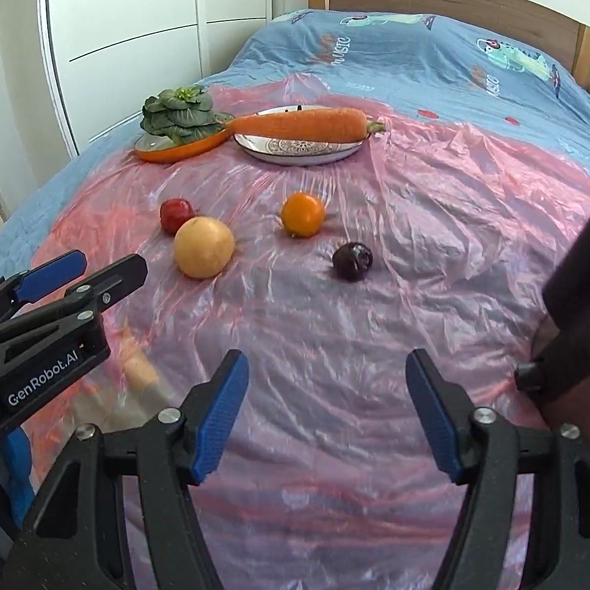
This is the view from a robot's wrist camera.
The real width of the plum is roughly 2.8 cm.
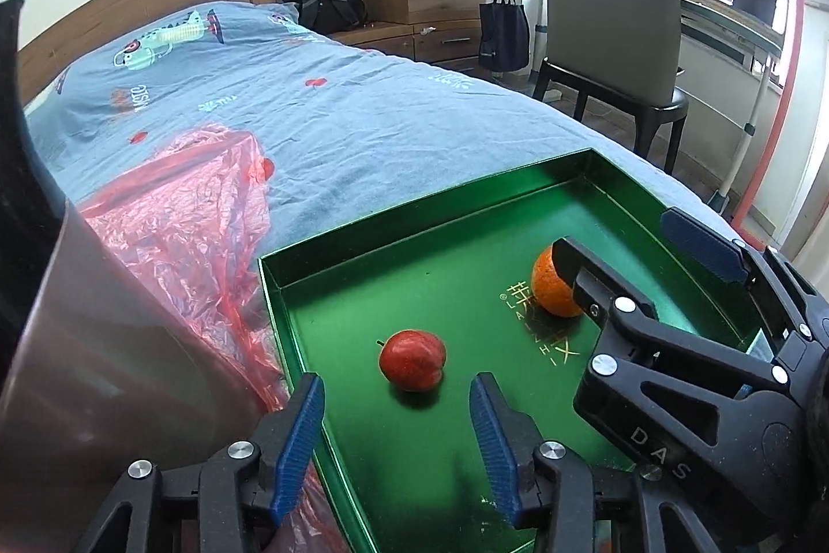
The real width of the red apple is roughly 3.3 cm.
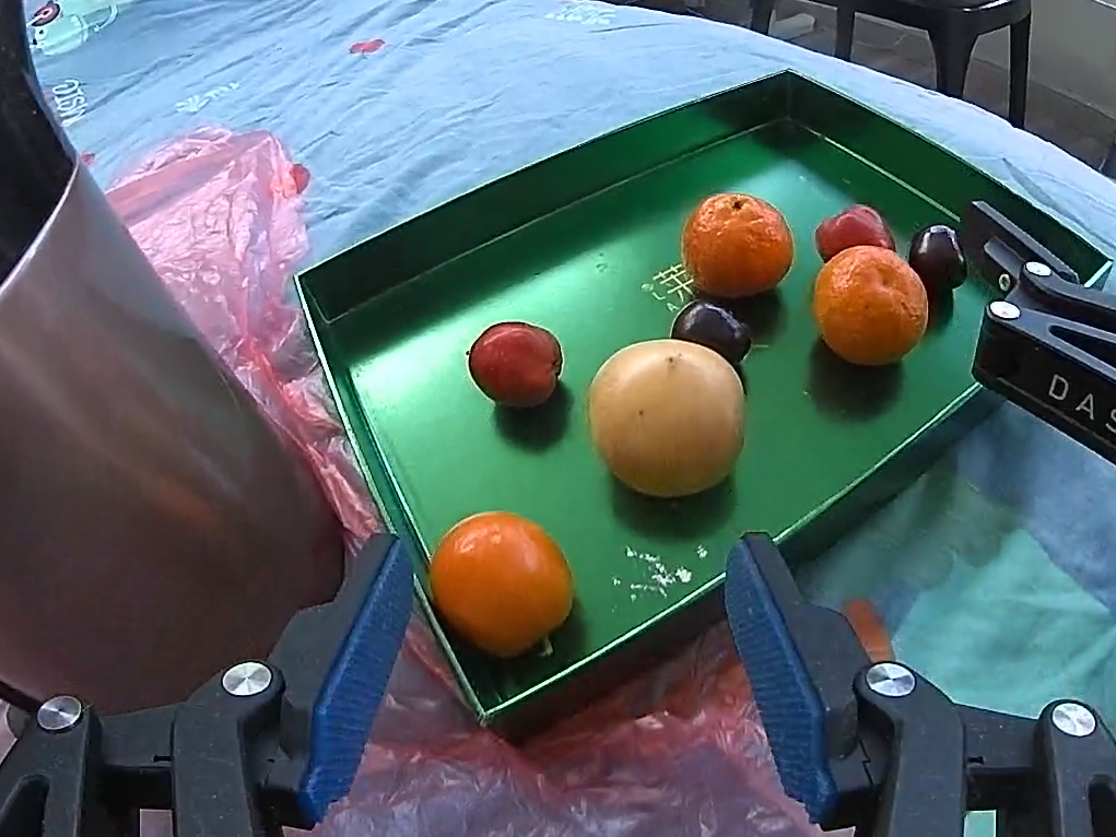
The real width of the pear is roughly 4.9 cm.
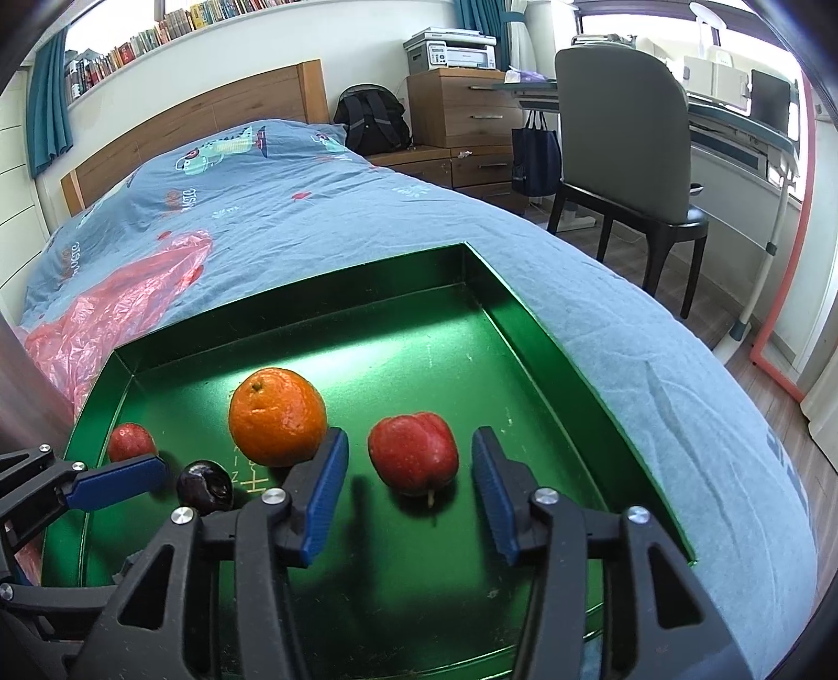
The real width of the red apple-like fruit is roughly 3.5 cm.
